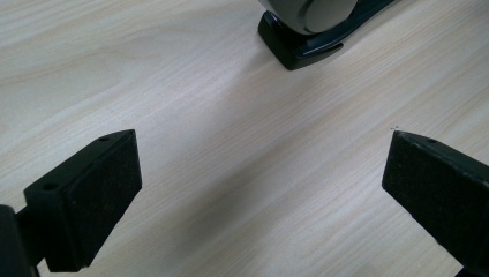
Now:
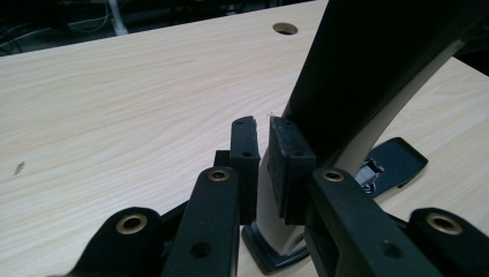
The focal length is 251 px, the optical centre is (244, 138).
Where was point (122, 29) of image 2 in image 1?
out of view
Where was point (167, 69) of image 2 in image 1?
out of view
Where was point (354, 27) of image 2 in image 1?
moved
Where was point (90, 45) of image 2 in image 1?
out of view
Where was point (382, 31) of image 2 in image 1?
moved
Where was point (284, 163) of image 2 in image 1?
on the gripper
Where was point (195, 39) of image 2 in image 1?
out of view
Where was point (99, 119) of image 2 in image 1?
out of view
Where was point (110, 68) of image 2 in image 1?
out of view
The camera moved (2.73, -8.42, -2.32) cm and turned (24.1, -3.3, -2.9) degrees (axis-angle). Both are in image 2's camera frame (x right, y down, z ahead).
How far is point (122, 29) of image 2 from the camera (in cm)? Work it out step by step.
In image 1: out of view, so can't triangulate
Depth by eye ≈ 149.6 cm
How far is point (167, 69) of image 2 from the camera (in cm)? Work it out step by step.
In image 1: out of view, so can't triangulate
Depth by eye ≈ 37.4 cm
